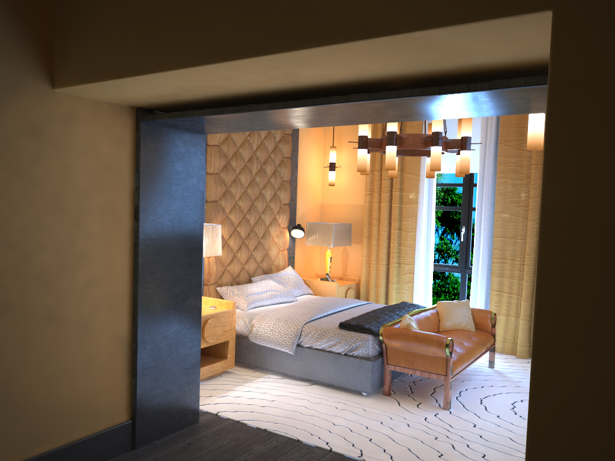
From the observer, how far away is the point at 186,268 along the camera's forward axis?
374 centimetres

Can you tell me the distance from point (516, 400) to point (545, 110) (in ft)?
9.73

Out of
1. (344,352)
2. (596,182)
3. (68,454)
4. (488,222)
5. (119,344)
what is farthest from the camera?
(488,222)

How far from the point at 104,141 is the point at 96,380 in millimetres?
1444

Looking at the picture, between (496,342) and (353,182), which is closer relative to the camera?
(496,342)

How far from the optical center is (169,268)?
3.61 m

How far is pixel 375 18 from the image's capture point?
185cm

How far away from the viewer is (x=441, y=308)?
5566 millimetres

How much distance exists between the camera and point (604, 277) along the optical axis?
1494 millimetres

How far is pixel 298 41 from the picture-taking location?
6.63ft

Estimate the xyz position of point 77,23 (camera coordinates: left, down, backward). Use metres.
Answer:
(1.19, -1.13, -2.75)

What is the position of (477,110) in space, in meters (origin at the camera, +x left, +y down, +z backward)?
(-0.83, -0.64, -2.61)

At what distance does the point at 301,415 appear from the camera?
4102mm

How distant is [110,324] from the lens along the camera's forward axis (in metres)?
3.28

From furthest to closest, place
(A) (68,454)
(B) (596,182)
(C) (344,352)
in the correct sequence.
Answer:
(C) (344,352) → (A) (68,454) → (B) (596,182)

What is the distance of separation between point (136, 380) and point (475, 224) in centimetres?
439

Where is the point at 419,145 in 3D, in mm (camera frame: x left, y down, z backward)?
(-954, -819, -4536)

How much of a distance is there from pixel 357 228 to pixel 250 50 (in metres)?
5.27

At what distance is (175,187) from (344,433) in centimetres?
210

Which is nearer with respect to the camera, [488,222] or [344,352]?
[344,352]

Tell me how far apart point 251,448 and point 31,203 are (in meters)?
2.05

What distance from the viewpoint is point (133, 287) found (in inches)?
134

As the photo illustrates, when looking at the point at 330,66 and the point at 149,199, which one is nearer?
the point at 330,66
